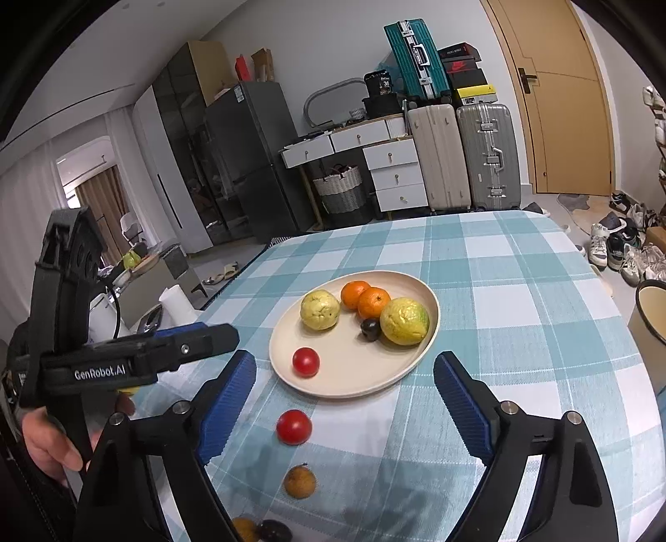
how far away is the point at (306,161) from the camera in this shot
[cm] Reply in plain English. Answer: That's 178.0 centimetres.
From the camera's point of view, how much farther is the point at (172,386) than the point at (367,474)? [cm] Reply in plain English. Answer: Around 16.0 centimetres, I think.
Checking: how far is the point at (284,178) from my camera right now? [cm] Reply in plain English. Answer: 194.7 centimetres from the camera.
